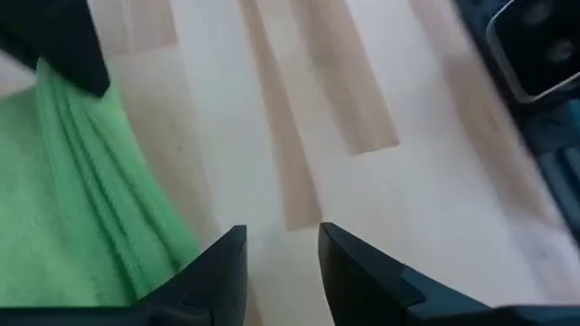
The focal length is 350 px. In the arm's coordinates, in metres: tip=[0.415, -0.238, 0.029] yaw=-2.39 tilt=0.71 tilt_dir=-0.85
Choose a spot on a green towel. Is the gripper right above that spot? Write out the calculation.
Green towel: at (47, 227)
Going straight down, the gripper lands at: (273, 254)
Gap right in the image ≈ -0.089 m
Gap up in the image ≈ 0.009 m
Image right, in the arm's axes = (cos(yaw), sin(yaw)) = (cos(-2.39), sin(-2.39)) = (-0.731, -0.683)
Image up, in the arm's axes = (-sin(yaw), cos(yaw)) = (0.683, -0.731)
Move = gap right · image right + gap up · image up = -0.089 · (-0.731, -0.683) + 0.009 · (0.683, -0.731) = (0.071, 0.054) m
New position = tip + move = (0.415, -0.238) + (0.071, 0.054) = (0.486, -0.184) m
Length of the move = √(0.071² + 0.054²) = 0.089 m
Lined up (within 0.02 m)? 0.089 ≥ 0.02, so no
